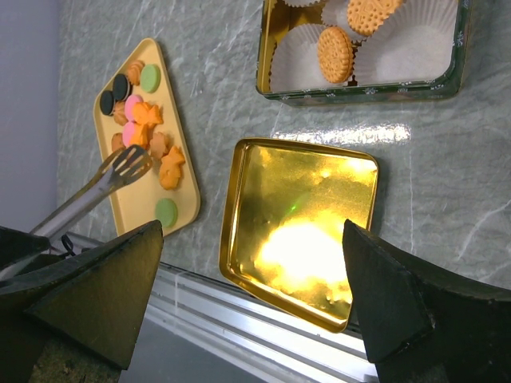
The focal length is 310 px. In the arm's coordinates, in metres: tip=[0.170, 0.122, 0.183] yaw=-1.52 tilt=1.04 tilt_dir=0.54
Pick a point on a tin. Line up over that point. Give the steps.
Tin: pixel (359, 94)
Spot straight below the gripper: (379, 207)
Gap right in the picture ≈ -0.001 m
Gap up in the picture ≈ 0.094 m
Picture right, in the arm's axes = (cos(yaw), sin(yaw)) = (cos(-1.52), sin(-1.52)) = (0.051, -0.999)
Picture up, in the arm's axes = (-sin(yaw), cos(yaw)) = (0.999, 0.051)
Move = gap right × picture right + gap up × picture up = -0.001 × (0.051, -0.999) + 0.094 × (0.999, 0.051) = (0.094, 0.006) m
Goal = tip + move = (0.170, 0.122) + (0.094, 0.006) = (0.264, 0.128) m
Distance to move = √(0.094² + 0.006²) = 0.094 m
Lined up before the move (within 0.02 m)? 0.094 ≥ 0.02, so no
